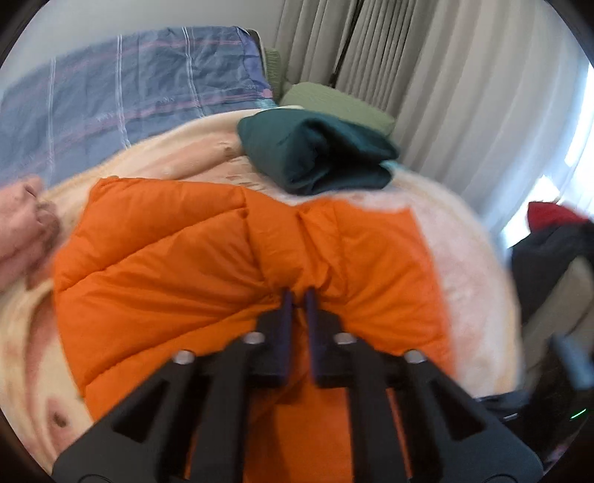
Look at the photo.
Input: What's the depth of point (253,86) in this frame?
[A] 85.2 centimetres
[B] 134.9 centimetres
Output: A
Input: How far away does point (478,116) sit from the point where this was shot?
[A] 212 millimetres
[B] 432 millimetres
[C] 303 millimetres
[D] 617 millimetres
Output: D
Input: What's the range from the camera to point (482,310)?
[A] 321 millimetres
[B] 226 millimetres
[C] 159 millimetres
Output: B
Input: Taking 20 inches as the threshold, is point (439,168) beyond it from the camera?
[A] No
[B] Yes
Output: B
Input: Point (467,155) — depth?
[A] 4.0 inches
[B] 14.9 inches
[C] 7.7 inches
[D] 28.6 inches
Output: D
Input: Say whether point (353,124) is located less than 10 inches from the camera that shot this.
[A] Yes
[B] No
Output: B
